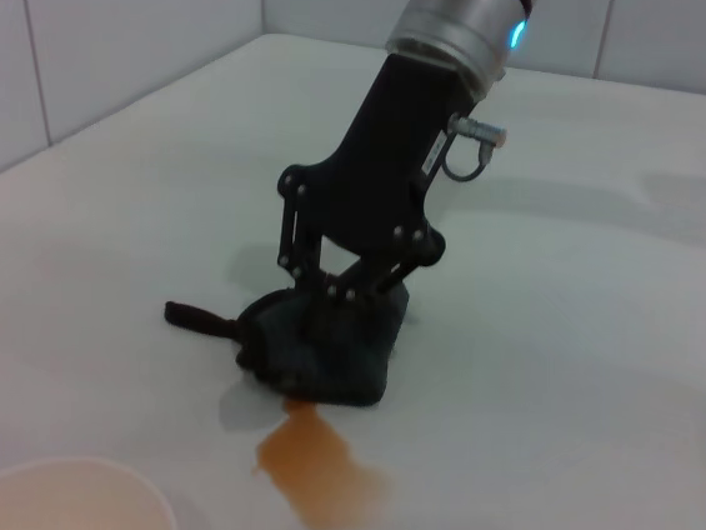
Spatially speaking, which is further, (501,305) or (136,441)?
(501,305)

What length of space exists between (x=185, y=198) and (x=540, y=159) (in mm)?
296

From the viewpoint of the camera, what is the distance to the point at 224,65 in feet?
2.62

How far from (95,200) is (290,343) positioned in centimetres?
23.9

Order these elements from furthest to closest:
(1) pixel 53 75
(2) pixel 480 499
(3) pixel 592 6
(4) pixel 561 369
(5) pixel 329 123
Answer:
(3) pixel 592 6, (5) pixel 329 123, (1) pixel 53 75, (4) pixel 561 369, (2) pixel 480 499

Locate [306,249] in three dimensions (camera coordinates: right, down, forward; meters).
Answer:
(-0.022, -0.008, 0.367)

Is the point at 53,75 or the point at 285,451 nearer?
the point at 285,451

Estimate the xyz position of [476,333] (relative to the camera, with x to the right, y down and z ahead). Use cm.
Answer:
(7.0, 3.9, 43.0)

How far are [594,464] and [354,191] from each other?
0.17 meters

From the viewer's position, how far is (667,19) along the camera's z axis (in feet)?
2.54

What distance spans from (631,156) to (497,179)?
0.449 feet

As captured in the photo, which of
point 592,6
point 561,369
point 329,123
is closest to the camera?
point 561,369

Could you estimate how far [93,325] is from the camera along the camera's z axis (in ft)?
1.37

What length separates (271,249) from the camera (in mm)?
494

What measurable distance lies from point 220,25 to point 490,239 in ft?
1.45

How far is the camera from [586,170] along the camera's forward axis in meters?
0.63

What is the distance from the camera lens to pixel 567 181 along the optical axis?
606 millimetres

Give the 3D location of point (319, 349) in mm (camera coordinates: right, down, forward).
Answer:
(-16, 41, 371)

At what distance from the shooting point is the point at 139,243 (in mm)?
492

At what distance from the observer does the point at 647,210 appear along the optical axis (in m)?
0.57

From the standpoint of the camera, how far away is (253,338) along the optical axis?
1.221 feet

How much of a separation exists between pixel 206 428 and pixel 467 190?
306mm

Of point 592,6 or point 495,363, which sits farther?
point 592,6
